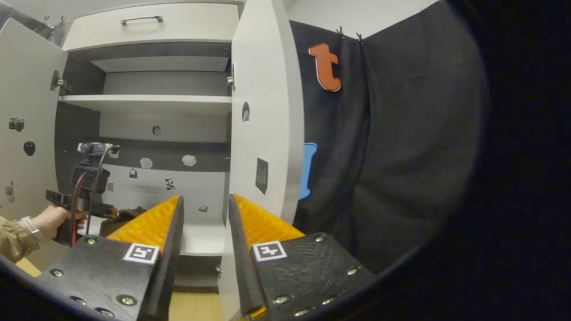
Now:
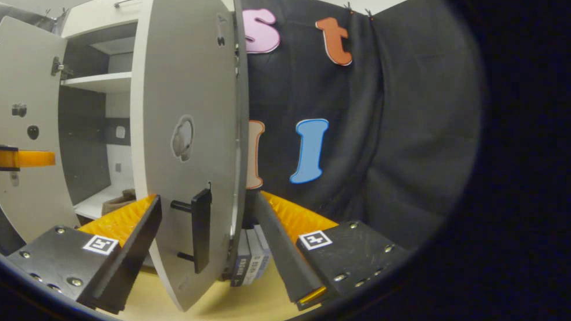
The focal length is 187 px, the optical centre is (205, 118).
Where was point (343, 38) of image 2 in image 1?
[333, 63]
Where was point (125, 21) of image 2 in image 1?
[133, 41]
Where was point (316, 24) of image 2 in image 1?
[309, 50]
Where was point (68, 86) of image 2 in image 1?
[66, 102]
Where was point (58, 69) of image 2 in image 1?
[57, 84]
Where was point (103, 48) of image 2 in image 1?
[101, 65]
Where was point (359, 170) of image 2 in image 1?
[346, 188]
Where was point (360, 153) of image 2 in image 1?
[347, 172]
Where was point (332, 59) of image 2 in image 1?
[322, 85]
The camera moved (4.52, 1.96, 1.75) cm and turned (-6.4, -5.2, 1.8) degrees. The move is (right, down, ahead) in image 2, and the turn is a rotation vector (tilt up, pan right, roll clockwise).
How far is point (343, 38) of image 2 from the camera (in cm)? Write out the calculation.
Same point in image 1: (333, 63)
Lens distortion: too large to triangulate
Depth ~ 56.6 cm
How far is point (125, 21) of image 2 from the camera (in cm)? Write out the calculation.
Same point in image 1: (133, 41)
Lens distortion: too large to triangulate
Depth ~ 39.6 cm
